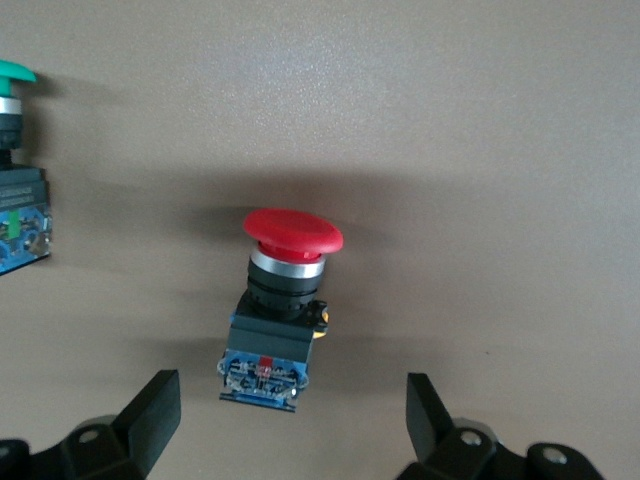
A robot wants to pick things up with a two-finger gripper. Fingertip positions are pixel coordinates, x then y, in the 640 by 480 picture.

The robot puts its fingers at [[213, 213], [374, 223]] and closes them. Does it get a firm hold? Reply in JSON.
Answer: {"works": true}

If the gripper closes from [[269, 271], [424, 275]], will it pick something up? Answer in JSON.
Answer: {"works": false, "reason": "finger_hits_object"}

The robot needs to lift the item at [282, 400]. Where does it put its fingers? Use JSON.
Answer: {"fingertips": [[215, 287], [353, 314]]}

